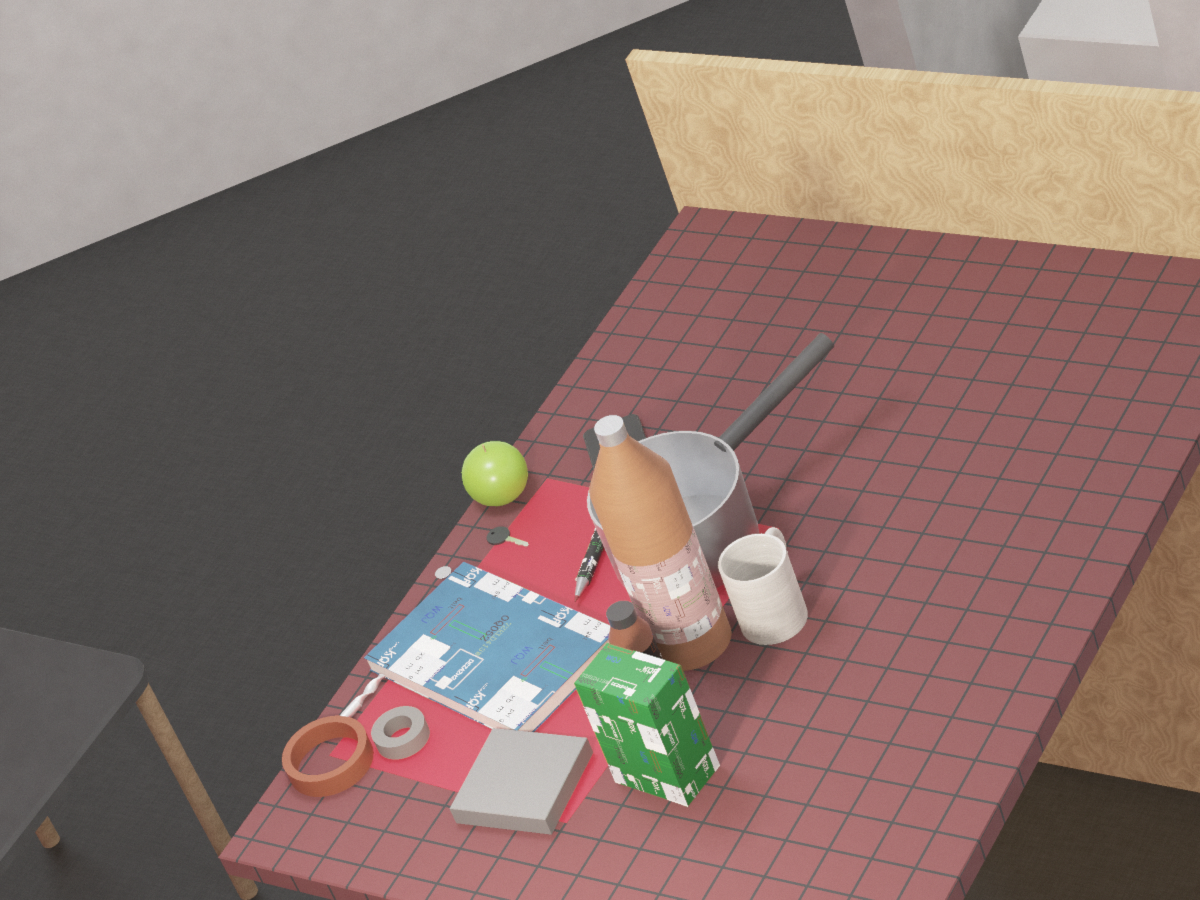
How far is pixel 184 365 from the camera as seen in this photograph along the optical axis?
594.9 cm

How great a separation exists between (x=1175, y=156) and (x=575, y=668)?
87.3cm

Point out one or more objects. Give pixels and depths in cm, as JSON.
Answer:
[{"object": "box", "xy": [521, 781], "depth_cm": 352.1}, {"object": "marker", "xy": [588, 564], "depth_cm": 375.5}]

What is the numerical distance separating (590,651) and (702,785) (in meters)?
0.241

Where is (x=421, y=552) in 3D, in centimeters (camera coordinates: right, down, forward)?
(-28.0, 16.1, 538.7)

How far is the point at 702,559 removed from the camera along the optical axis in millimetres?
3557

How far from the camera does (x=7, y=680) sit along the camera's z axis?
470.7cm

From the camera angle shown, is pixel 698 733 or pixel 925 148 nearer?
pixel 698 733

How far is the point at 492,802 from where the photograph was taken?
138.21 inches

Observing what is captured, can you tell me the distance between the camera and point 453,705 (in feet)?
12.012

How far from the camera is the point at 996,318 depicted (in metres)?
3.893

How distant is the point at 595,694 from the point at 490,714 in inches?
9.19

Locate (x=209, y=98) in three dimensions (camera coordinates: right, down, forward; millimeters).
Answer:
(-707, -636, 6211)

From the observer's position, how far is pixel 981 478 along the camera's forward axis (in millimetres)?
3699

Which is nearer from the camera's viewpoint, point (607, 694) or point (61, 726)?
point (607, 694)

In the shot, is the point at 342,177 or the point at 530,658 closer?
the point at 530,658

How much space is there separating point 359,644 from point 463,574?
1.494 m

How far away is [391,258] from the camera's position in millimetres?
6008
